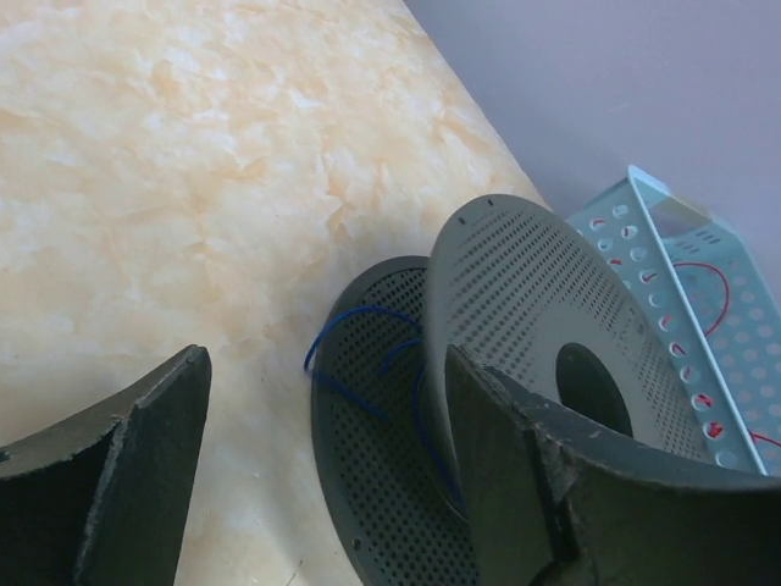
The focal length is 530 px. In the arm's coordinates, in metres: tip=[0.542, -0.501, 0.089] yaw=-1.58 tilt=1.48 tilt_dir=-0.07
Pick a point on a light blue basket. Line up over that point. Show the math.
Light blue basket: pixel (763, 412)
Going straight down, the gripper lands at: (235, 423)
Error right in the image: about 0.416 m
Error up in the image: about 0.083 m
Image right, in the arm's axes = (cos(yaw), sin(yaw)) = (cos(-1.58), sin(-1.58)) = (-0.009, -1.000)
Image up, in the arm's axes = (-sin(yaw), cos(yaw)) = (1.000, -0.009)
Move = error right * image right + error up * image up = 0.416 * (-0.009, -1.000) + 0.083 * (1.000, -0.009) = (0.079, -0.417) m
Target = tip + move = (0.542, -0.501) + (0.079, -0.417) = (0.621, -0.918) m
Length of the move = sqrt(0.079^2 + (-0.417)^2) = 0.424 m
Lined up to begin with (within 0.02 m)? 0.424 >= 0.02, so no
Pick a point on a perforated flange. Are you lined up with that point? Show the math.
Perforated flange: pixel (400, 528)
Going straight down, the gripper lands at: (235, 423)
Error right in the image: about 0.074 m
Error up in the image: about -0.027 m
Image right, in the arm's axes = (cos(yaw), sin(yaw)) = (cos(-1.58), sin(-1.58)) = (-0.009, -1.000)
Image up, in the arm's axes = (-sin(yaw), cos(yaw)) = (1.000, -0.009)
Move = error right * image right + error up * image up = 0.074 * (-0.009, -1.000) + (-0.027) * (1.000, -0.009) = (-0.028, -0.074) m
Target = tip + move = (0.542, -0.501) + (-0.028, -0.074) = (0.514, -0.575) m
Length of the move = sqrt((-0.028)^2 + (-0.074)^2) = 0.079 m
Lined up (within 0.02 m)? 0.079 >= 0.02, so no
